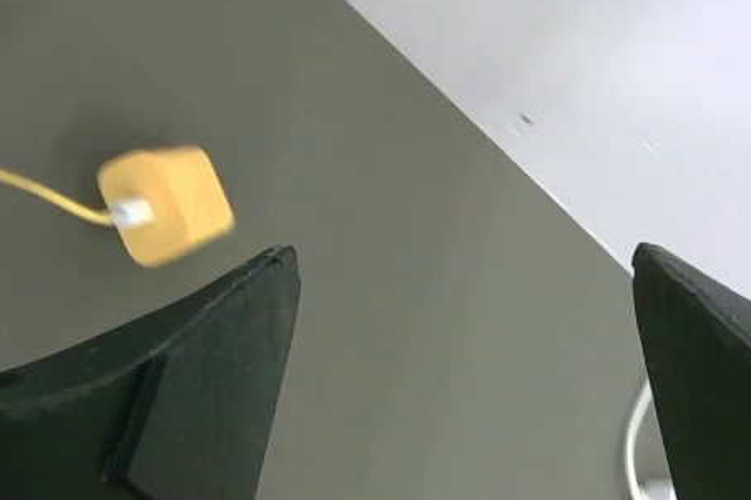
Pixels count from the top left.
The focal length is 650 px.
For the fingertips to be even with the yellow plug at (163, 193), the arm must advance 0.083 m.
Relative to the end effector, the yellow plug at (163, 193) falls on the left.
